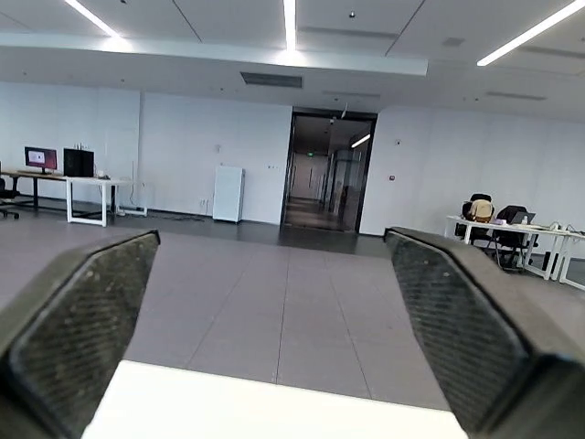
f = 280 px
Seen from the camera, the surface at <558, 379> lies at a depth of 4.5 cm.
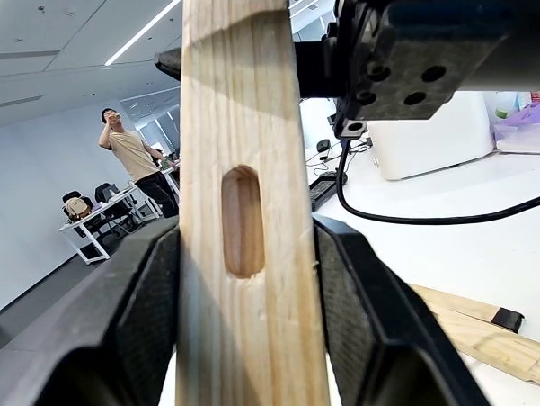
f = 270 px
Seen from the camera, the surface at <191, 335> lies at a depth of 7.4 cm.
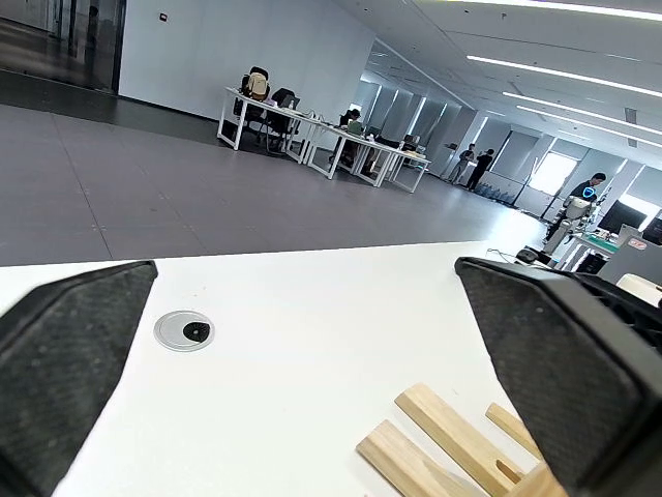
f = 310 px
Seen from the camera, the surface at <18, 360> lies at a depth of 4.9 cm.
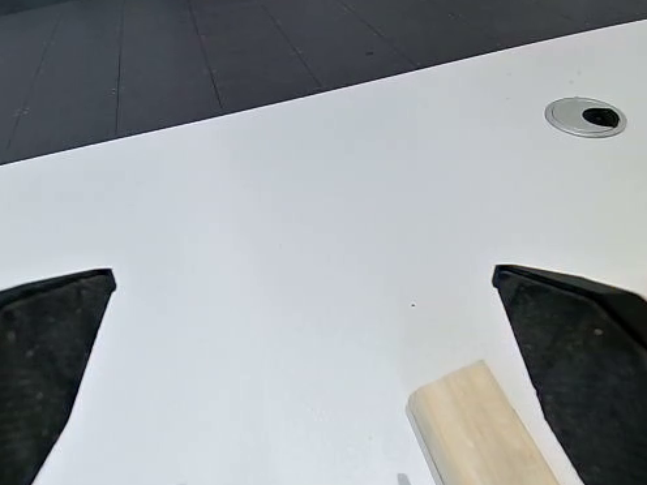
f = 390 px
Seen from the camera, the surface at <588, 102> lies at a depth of 39.0 cm.
